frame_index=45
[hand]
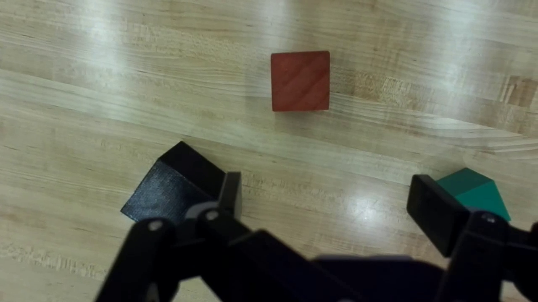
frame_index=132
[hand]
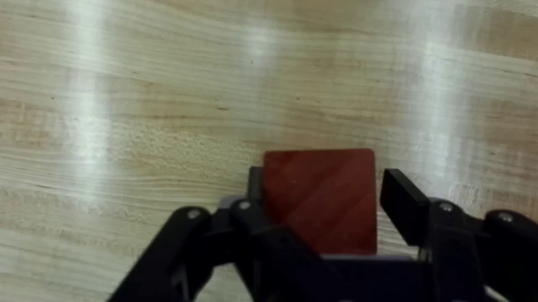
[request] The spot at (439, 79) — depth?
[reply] The camera is 18.5 centimetres from the spot at (439, 79).
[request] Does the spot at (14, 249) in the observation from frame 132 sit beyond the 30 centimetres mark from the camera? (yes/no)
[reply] No.
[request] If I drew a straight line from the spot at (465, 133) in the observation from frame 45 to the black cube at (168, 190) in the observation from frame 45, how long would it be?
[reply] 29.8 centimetres or so.
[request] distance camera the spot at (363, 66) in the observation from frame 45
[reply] Looks like 30.4 centimetres.
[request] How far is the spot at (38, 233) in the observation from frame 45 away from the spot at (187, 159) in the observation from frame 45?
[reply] Close to 23.2 centimetres.
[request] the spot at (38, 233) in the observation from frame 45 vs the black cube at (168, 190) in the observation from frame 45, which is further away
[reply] The spot at (38, 233) in the observation from frame 45, I'd say.
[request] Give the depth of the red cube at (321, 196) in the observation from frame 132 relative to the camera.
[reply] Roughly 13.3 centimetres.
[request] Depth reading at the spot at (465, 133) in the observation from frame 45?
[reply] Around 31.6 centimetres.
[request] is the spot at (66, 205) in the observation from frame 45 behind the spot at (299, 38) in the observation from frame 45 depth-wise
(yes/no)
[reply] Yes.
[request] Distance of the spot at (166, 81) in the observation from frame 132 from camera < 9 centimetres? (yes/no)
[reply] No.
